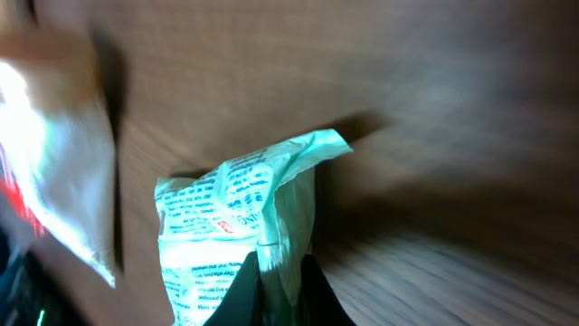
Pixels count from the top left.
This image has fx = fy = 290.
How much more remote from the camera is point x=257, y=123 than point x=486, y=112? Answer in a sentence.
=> Point x=257, y=123 sits 1.8 inches further back.
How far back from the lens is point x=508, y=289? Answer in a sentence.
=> I'd say 3.3 inches.
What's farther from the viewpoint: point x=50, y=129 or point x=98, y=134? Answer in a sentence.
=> I'd go with point x=98, y=134.
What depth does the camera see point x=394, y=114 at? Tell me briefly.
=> 3.5 inches.
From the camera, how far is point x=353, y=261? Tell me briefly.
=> 4.4 inches, roughly.
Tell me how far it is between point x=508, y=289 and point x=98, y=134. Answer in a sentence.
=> That's roughly 8.2 inches.
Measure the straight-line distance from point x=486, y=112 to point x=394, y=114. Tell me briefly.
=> About 0.9 inches apart.
